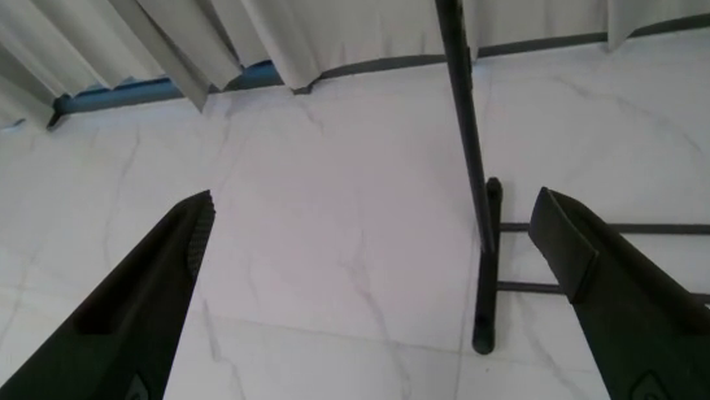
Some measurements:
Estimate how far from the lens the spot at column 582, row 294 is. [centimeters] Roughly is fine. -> It's about 19 cm away.
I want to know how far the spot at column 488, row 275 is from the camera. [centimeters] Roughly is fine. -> Maybe 85 cm.
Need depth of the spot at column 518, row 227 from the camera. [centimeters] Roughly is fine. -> Estimated at 93 cm.
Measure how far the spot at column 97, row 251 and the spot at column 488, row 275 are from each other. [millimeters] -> Estimated: 1230 mm.
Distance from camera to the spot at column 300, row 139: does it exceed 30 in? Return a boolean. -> True
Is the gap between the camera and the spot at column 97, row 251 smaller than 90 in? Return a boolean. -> True
